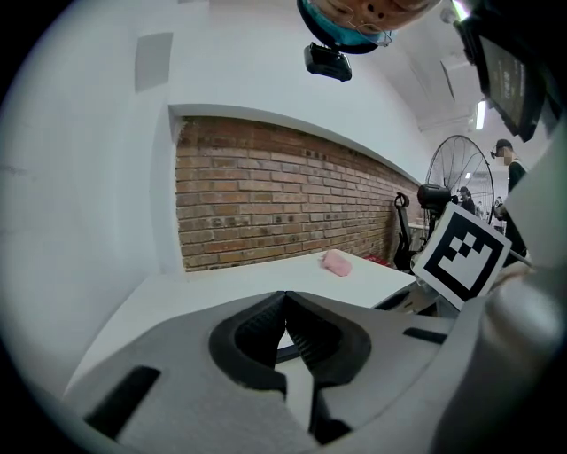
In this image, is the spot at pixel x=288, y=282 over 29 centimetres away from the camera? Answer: yes
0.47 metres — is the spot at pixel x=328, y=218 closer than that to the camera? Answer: no
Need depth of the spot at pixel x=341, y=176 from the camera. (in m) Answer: 0.912 metres.
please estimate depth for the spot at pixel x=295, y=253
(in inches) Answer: Depth: 31.9 inches.
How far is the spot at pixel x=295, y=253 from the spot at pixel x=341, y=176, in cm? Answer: 66.0 centimetres or so.
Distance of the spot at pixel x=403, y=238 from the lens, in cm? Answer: That's 111.4 centimetres.
